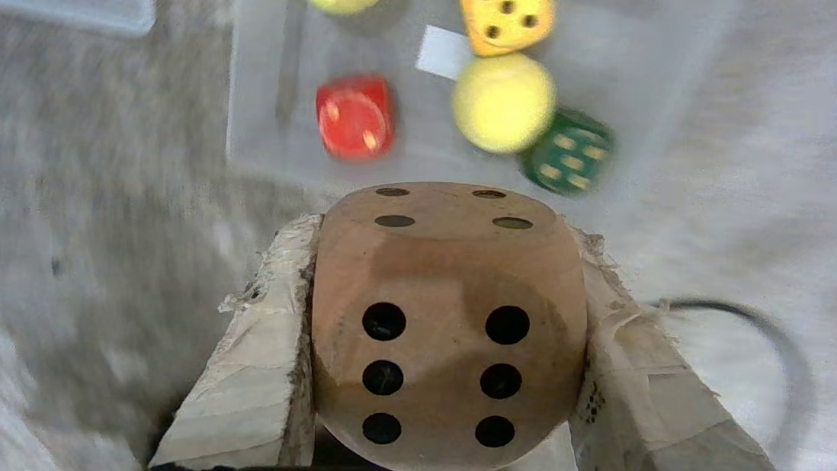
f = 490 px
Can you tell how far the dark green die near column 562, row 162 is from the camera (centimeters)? 32.9
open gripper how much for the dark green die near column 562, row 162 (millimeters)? 47
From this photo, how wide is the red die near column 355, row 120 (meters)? 0.049
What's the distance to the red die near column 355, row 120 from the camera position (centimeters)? 32.9
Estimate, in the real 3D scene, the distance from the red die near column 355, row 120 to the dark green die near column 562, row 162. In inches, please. 5.6
